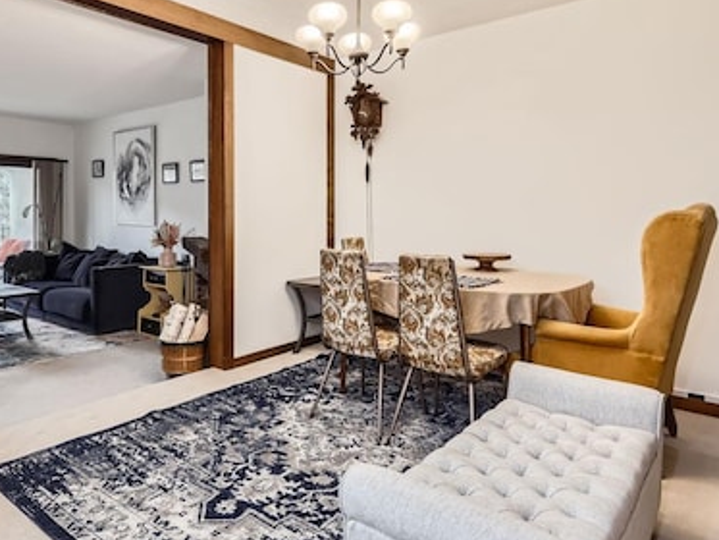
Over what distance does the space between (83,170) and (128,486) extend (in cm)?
672

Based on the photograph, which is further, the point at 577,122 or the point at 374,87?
the point at 374,87

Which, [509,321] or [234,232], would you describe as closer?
[509,321]

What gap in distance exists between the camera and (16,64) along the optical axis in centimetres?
466

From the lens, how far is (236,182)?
4.09 meters

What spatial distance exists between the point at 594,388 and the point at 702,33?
8.30ft

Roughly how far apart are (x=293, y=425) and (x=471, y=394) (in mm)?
978

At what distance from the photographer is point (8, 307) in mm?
5997

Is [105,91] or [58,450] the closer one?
[58,450]

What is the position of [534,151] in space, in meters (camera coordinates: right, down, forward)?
(1.24, -0.87, 4.06)

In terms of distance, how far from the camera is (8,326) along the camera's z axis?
5.46m

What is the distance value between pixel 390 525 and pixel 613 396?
3.79 feet

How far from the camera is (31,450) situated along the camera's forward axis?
2.65m

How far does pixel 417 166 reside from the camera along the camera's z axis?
182 inches

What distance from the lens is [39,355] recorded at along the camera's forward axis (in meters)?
4.43

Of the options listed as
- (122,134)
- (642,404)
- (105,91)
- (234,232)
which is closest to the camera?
(642,404)

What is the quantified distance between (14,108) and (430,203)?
568 centimetres

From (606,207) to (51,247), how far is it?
7.04 metres

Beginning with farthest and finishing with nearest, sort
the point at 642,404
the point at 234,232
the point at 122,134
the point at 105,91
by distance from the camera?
the point at 122,134
the point at 105,91
the point at 234,232
the point at 642,404

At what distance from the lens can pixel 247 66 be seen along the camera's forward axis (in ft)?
13.5

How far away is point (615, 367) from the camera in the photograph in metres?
2.75

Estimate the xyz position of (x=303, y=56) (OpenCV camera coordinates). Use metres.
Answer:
(-0.50, -1.88, 4.67)

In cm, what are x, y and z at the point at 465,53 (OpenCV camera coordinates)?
(82, -171, 431)
